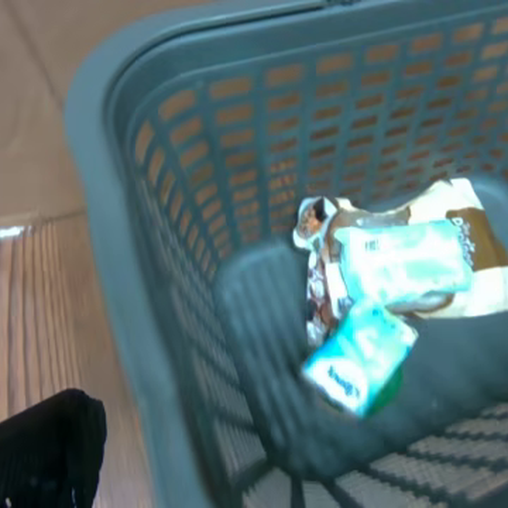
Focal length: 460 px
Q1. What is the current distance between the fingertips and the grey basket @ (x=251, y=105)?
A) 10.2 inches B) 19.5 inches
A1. A) 10.2 inches

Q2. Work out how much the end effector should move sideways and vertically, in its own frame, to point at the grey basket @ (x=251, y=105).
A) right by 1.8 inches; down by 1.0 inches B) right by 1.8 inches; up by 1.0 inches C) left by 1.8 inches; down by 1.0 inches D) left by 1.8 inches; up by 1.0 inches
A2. D) left by 1.8 inches; up by 1.0 inches

